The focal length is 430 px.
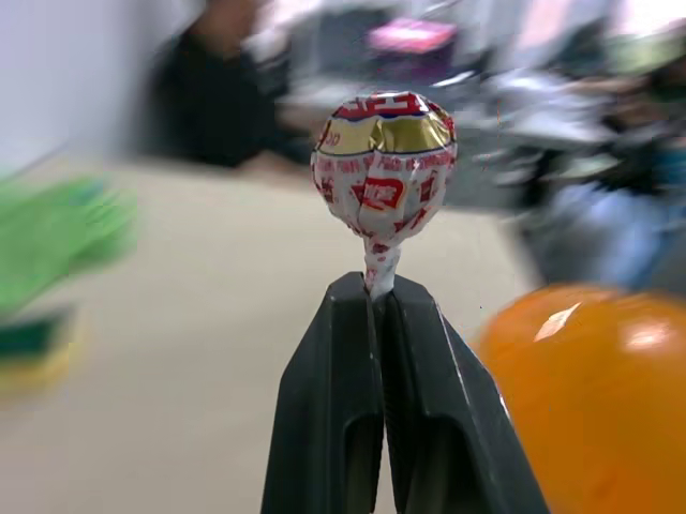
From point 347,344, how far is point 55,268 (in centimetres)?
51.9

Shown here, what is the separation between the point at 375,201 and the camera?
0.272 ft

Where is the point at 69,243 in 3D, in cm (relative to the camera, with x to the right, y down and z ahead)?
(-32.9, -1.7, 50.1)

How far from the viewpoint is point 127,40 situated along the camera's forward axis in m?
0.793

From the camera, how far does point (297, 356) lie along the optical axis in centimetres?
7.2

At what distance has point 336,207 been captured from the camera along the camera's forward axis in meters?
0.087

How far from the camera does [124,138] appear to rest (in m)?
0.838

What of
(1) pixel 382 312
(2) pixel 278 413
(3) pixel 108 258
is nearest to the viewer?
(2) pixel 278 413

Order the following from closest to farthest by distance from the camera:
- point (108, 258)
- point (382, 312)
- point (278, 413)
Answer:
point (278, 413) < point (382, 312) < point (108, 258)

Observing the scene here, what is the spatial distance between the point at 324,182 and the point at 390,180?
14mm

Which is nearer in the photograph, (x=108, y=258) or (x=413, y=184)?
(x=413, y=184)

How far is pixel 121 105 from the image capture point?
814 mm

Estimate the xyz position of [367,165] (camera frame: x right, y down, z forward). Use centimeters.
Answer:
(0.5, -1.8, 8.2)

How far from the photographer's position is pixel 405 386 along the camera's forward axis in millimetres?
65

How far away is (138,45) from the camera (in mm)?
821

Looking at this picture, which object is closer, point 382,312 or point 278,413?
point 278,413

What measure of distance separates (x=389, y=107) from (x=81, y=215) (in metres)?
0.562

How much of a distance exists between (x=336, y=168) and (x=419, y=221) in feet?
0.065

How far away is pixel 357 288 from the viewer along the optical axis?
88mm

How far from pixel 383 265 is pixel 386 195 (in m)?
0.015

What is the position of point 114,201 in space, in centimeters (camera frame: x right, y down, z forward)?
(-29.4, -7.2, 53.8)

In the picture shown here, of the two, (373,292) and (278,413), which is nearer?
(278,413)
